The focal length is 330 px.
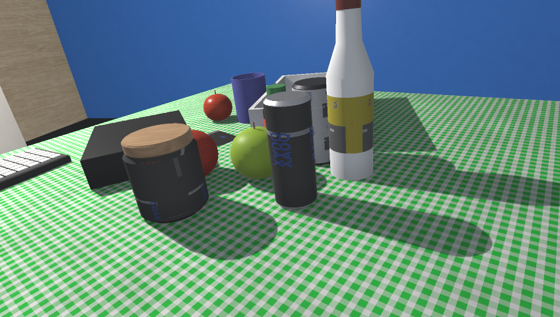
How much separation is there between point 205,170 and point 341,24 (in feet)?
0.88

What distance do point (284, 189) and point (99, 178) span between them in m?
0.31

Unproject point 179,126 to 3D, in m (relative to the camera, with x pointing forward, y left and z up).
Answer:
(0.413, 0.125, 0.040)

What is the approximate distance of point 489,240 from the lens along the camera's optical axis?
1.036ft

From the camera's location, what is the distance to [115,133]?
1.982ft

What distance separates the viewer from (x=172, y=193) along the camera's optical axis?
15.07 inches

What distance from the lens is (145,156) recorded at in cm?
36.4

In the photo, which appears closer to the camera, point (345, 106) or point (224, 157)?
point (345, 106)

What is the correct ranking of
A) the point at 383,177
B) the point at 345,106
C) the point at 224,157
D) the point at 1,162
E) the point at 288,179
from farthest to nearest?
the point at 1,162, the point at 224,157, the point at 383,177, the point at 345,106, the point at 288,179

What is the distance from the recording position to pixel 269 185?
0.46 m

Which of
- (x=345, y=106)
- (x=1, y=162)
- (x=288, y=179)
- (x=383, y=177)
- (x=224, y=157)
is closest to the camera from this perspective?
(x=288, y=179)

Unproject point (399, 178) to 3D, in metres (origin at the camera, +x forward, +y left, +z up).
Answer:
(0.442, -0.160, -0.027)

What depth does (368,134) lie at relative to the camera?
0.43 meters

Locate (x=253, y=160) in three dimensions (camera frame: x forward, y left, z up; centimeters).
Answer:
(44.2, 3.6, -0.2)

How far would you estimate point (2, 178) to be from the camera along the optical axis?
1.817ft

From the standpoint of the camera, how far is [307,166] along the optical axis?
0.38 metres

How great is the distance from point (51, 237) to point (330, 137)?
0.37m

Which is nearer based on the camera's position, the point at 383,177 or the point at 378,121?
the point at 383,177

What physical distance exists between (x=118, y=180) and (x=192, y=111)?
40.8 cm

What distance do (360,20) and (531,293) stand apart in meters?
0.31

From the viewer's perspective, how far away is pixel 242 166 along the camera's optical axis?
17.79 inches

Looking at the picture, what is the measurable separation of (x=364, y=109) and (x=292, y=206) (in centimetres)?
15.0

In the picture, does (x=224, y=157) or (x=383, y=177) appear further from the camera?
(x=224, y=157)
